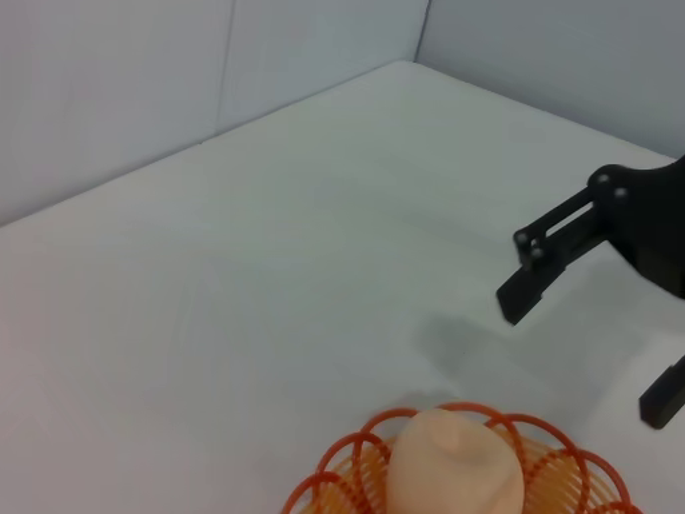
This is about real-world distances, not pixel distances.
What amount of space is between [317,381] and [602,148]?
533mm

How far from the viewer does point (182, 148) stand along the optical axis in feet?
2.07

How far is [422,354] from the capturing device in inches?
18.74

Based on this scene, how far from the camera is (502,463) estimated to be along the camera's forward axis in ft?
1.08

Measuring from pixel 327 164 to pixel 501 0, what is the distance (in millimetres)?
385

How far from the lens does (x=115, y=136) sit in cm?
55.1

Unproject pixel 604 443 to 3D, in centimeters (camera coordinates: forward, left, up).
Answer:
(44.4, -14.3, -10.2)

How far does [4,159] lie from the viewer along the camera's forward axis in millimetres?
474

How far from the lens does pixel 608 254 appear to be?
64.1 cm

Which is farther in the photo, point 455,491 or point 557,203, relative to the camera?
point 557,203

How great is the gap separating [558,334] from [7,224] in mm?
351

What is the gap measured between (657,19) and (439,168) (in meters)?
0.33

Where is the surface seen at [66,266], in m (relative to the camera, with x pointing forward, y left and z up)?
(0.474, 0.158, -0.005)

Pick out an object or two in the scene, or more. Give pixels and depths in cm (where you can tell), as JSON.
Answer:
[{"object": "basket", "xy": [334, 498]}, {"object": "pastry", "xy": [455, 493], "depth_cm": 31.4}]

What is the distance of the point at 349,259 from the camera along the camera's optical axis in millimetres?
548

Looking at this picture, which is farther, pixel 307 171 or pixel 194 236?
pixel 307 171

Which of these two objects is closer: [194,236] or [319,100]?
[194,236]

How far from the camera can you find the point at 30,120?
1.565 ft
